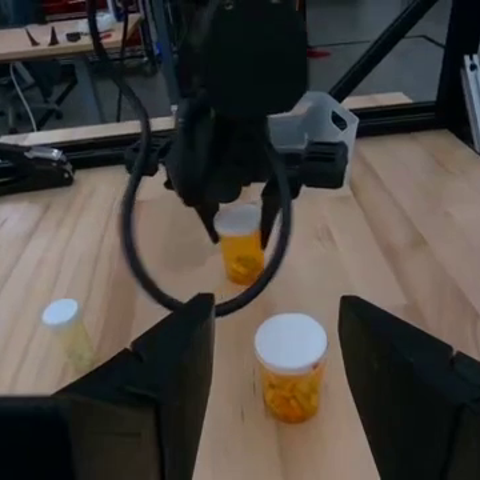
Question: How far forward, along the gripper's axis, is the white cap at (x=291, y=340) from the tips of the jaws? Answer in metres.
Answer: 0.137 m.

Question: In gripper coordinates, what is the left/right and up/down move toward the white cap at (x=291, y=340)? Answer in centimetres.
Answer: It's 1.8 cm right and 9.3 cm down in the gripper's frame.

